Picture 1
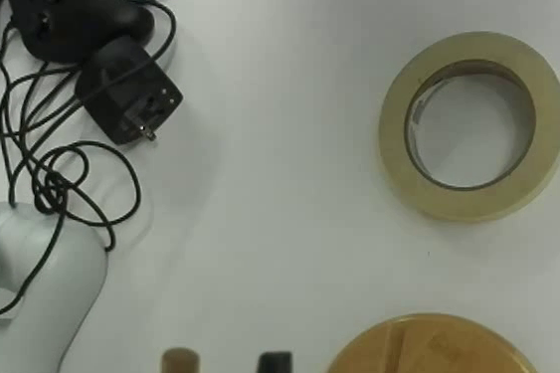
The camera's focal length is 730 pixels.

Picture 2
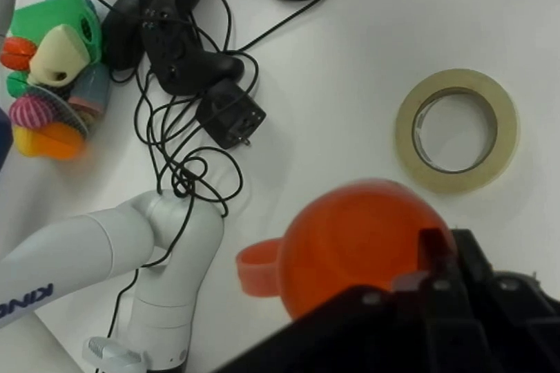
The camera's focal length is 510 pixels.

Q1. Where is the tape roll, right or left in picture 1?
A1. right

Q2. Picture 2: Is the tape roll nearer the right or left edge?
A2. right

